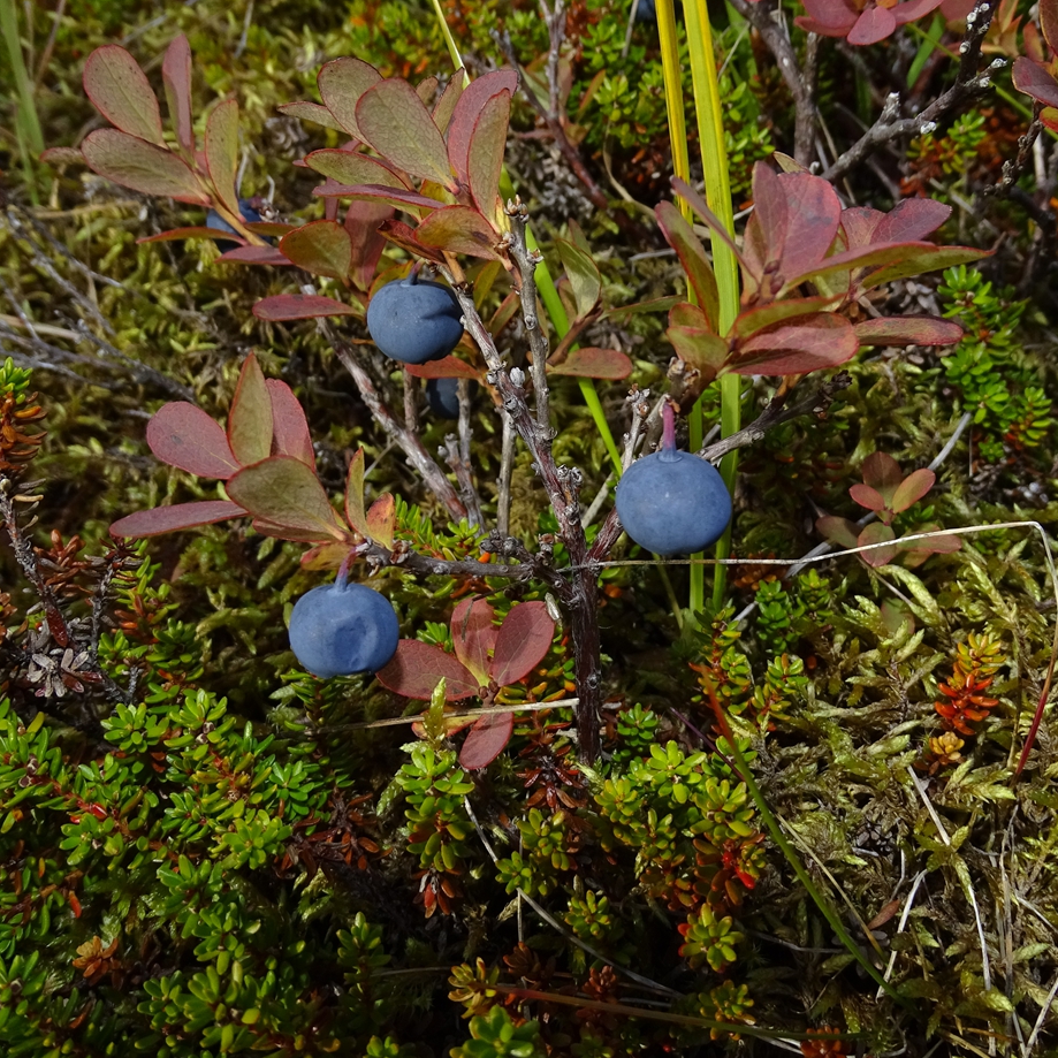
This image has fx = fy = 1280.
[request] How far back from the lens is the blueberry with whitish bloom at pixel (671, 497) in centimeters?
[reply] Approx. 10.8 centimeters.
[request] please estimate depth for the reddish-brown leaf at pixel (174, 519)
Give it in centimeters.
[reply] Approx. 11.5 centimeters.
[request] Find the depth of point (329, 851). Give it in centimeters.
[reply] Approx. 12.8 centimeters.
[request] farther from camera: point (417, 310) than point (249, 564)?
[reply] No.
